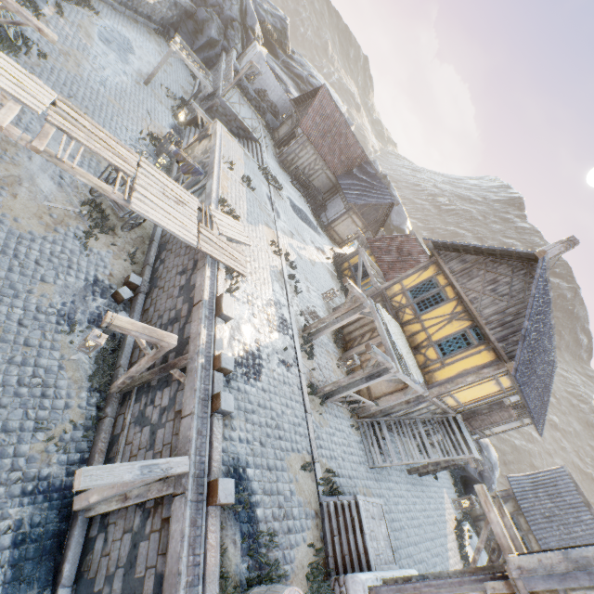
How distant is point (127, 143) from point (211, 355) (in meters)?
13.2

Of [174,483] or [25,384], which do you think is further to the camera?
[25,384]

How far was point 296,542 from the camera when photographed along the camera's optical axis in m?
6.77

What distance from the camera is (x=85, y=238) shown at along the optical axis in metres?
10.0

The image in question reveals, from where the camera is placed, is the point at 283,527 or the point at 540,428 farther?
the point at 540,428

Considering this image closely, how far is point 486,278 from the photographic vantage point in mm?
12117

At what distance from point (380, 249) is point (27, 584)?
2061cm

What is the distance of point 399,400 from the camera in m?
11.9

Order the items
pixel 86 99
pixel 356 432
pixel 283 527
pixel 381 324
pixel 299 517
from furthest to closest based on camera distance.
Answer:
pixel 86 99 → pixel 356 432 → pixel 381 324 → pixel 299 517 → pixel 283 527

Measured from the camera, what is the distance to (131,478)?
466cm

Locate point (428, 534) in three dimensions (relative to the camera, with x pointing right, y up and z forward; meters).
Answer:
(5.51, -9.94, 12.45)

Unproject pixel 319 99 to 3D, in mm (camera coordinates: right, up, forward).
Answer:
(1791, 15533, 23391)

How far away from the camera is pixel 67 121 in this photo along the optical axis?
7.16 m

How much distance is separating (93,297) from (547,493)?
24.5m

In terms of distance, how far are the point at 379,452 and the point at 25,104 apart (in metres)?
14.7

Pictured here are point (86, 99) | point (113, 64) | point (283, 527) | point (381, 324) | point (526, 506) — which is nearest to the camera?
point (283, 527)

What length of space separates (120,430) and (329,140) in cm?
2490

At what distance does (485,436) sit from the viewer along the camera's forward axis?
1891 centimetres

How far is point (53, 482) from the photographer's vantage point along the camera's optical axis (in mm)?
6477

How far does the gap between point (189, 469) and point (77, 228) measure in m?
8.97

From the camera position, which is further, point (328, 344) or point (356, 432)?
point (328, 344)

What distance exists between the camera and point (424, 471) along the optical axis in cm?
1469

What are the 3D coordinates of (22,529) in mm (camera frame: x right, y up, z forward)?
(-5324, -4513, 5766)
